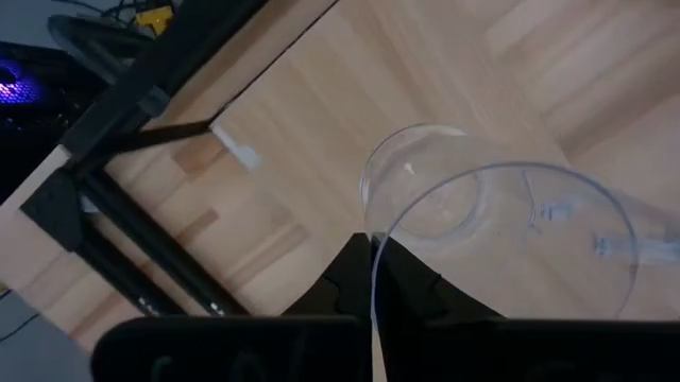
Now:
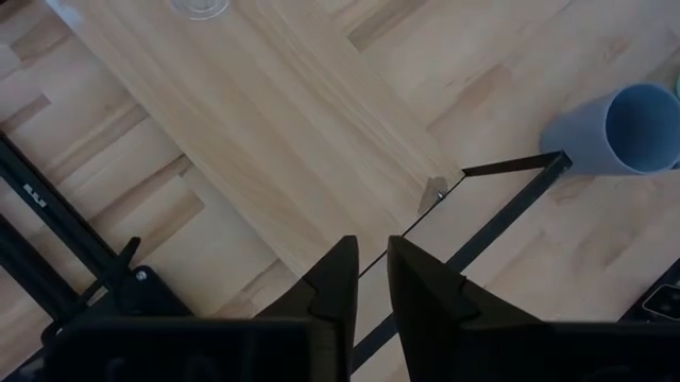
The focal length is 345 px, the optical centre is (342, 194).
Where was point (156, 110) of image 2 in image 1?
hidden
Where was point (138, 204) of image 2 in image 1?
hidden
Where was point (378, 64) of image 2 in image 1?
[593, 170]
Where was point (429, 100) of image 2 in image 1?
[648, 213]
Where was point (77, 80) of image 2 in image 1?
[244, 192]
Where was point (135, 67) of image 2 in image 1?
[320, 210]
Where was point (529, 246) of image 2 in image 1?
out of view
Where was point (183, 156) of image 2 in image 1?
hidden
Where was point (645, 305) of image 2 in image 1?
out of view
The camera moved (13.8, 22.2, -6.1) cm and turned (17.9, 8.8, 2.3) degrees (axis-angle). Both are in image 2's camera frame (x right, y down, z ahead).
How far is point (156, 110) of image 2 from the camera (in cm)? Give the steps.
In image 1: hidden, so can't triangulate
Depth by eye ≈ 32.5 cm
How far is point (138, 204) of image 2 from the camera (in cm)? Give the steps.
In image 1: hidden, so can't triangulate
Depth by eye ≈ 36.3 cm
